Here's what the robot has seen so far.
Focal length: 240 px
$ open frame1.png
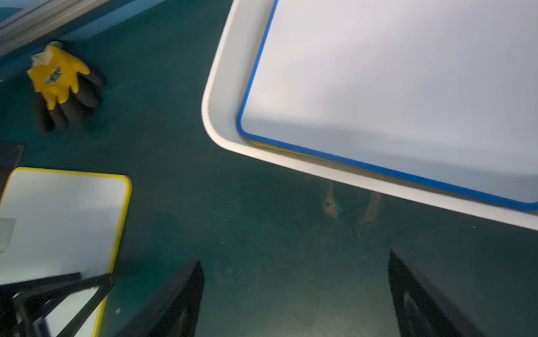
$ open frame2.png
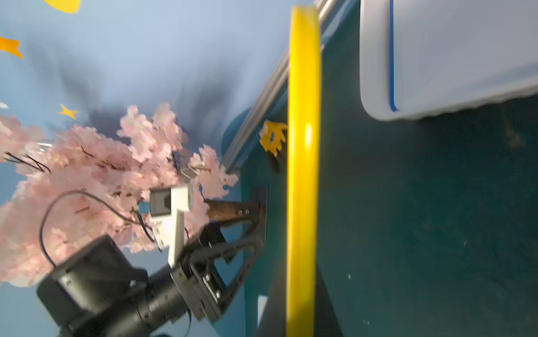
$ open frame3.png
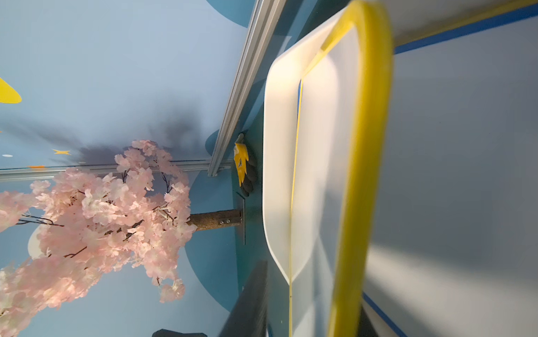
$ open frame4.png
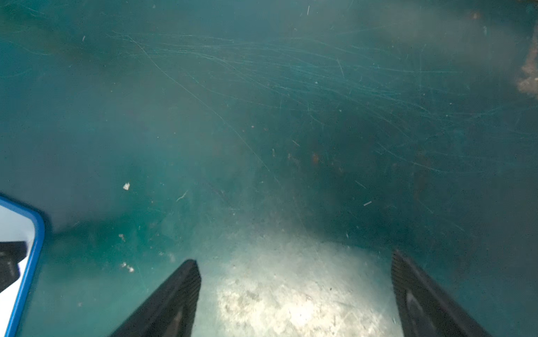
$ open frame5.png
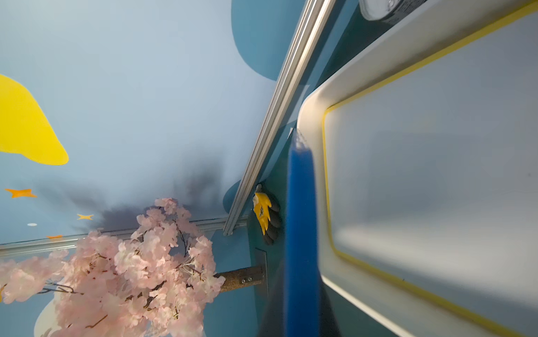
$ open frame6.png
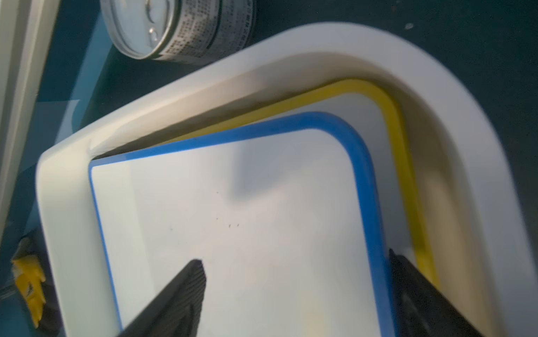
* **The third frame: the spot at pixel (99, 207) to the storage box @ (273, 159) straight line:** 40.4 centimetres
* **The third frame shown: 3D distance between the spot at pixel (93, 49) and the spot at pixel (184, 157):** 56.5 centimetres
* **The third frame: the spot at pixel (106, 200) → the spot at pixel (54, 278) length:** 24.6 centimetres
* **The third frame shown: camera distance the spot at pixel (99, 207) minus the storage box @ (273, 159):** 17.7 centimetres
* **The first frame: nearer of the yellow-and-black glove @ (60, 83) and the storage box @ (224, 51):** the storage box
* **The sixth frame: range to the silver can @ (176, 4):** 11.2 centimetres
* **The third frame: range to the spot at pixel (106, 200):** 54.1 centimetres
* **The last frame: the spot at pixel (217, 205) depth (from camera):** 13.6 centimetres
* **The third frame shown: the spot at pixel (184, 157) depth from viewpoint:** 95.0 centimetres
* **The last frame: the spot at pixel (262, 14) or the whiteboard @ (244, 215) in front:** the whiteboard @ (244, 215)
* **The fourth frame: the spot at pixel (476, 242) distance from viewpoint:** 13.3 centimetres
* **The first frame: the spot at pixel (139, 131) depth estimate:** 38.4 centimetres
